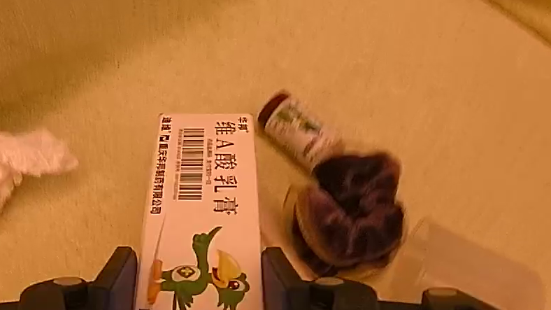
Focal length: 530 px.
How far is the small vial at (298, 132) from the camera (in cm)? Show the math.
Physical size ≈ 2.3 cm
Edges: (282, 151), (313, 117)
Size in the image = √((313 - 282)² + (151 - 117)²) = 46 px
Depth = focal length · physical size / size in the image = 530 · 2.3 / 46 = 26.5 cm
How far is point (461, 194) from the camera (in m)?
0.281
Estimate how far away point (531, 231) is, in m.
0.270
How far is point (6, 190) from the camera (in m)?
0.218
